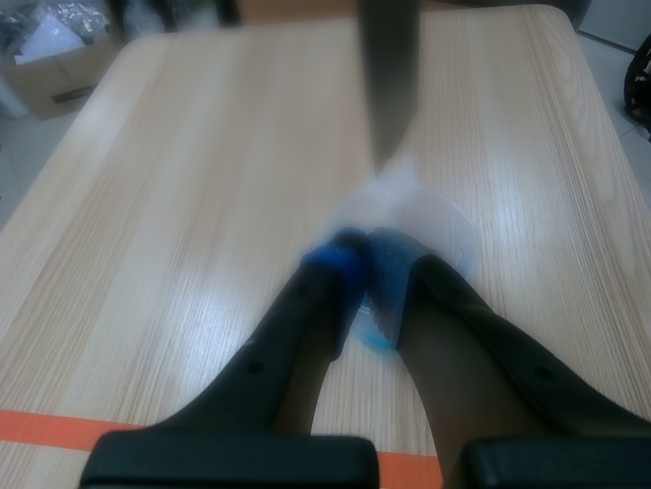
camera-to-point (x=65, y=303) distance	13.5 inches
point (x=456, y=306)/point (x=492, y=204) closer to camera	point (x=456, y=306)
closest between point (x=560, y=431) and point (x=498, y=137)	point (x=560, y=431)
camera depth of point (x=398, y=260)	4.2 inches
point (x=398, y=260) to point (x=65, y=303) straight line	13.5 inches
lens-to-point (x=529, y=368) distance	2.4 inches
